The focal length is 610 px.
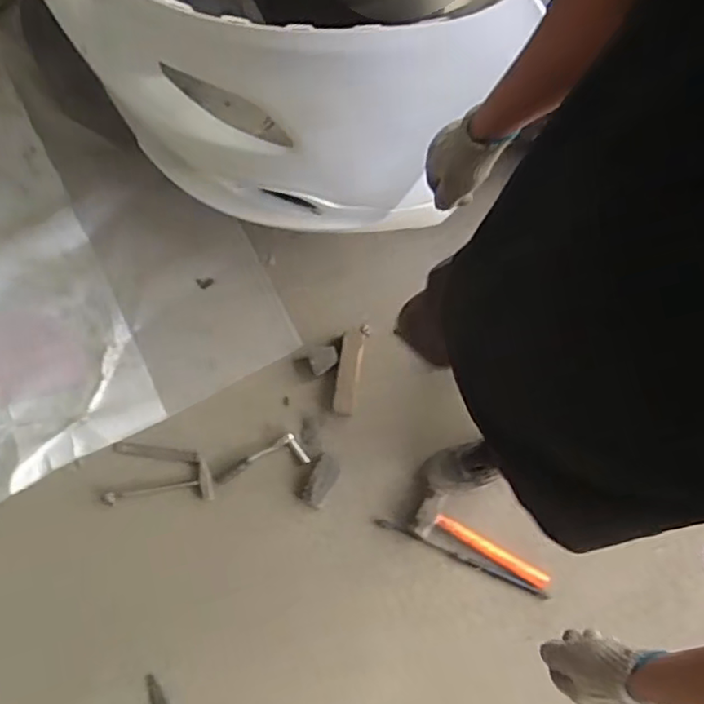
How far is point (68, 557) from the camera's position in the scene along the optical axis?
1394 mm

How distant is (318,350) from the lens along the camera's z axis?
145.7cm

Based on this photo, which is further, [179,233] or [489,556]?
[179,233]

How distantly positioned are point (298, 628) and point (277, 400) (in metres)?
0.506

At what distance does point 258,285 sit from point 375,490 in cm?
56.6

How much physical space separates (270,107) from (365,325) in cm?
66.3

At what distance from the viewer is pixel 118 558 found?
1380 millimetres

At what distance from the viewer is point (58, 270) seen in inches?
59.68

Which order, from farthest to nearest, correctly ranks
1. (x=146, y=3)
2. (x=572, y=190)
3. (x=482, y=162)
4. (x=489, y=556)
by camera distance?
(x=489, y=556) → (x=146, y=3) → (x=482, y=162) → (x=572, y=190)

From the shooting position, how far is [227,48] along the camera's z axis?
32.88 inches

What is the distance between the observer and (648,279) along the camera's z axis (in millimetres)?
548

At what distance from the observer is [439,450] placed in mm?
1431

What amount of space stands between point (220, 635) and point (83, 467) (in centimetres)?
49.0

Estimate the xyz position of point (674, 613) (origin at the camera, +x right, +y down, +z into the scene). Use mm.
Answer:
(674, 548, 1273)

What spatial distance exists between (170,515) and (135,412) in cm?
25.6

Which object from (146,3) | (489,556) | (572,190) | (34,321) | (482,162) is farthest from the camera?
(34,321)

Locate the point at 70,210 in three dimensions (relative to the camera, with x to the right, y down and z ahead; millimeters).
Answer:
(-716, -361, 1570)

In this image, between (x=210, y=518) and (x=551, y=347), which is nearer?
(x=551, y=347)

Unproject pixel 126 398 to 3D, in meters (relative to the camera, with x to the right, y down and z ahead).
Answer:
(-0.532, 0.110, 1.446)

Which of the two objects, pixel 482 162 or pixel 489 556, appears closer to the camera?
pixel 482 162

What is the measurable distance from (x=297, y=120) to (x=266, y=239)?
62.5 centimetres

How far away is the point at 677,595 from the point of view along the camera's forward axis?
1.290 m

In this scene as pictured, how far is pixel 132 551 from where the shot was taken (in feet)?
4.525
